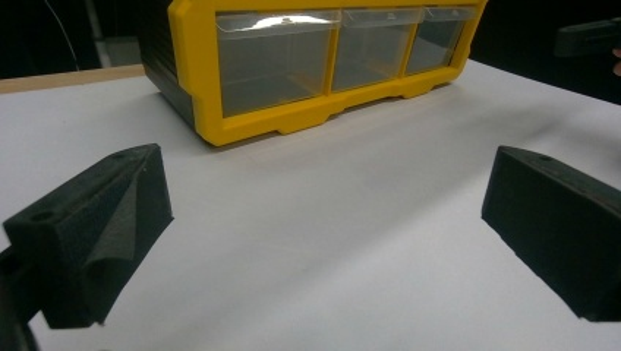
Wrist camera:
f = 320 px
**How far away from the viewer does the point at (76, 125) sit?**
28.4 cm.

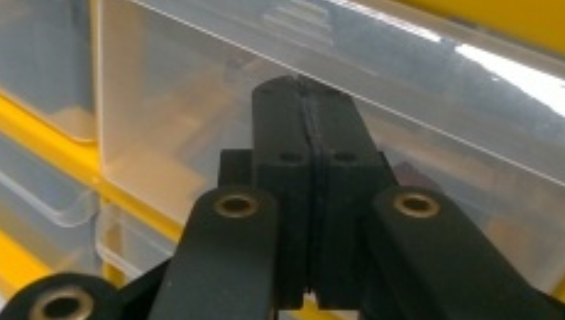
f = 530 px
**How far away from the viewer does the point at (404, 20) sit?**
8.4 cm.

